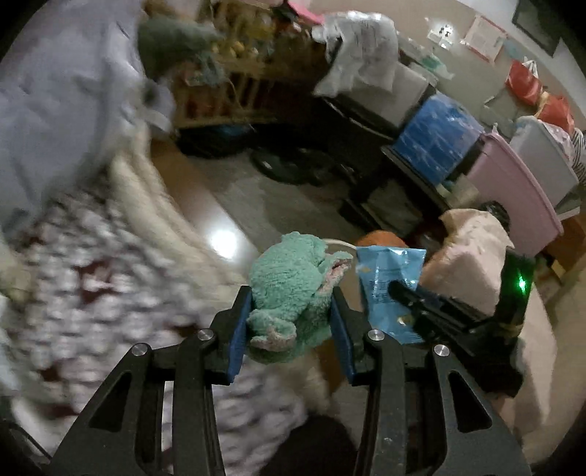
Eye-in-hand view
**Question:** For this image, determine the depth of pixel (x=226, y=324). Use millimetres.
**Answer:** ~86 mm

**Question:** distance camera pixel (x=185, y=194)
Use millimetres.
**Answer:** ~296 mm

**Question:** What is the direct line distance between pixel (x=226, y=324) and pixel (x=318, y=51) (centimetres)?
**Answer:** ~135.3 cm

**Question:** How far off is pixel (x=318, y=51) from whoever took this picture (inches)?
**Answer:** ~35.7 in

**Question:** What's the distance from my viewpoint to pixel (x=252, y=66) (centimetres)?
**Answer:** ~79.2 cm

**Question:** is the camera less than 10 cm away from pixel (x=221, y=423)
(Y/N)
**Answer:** N

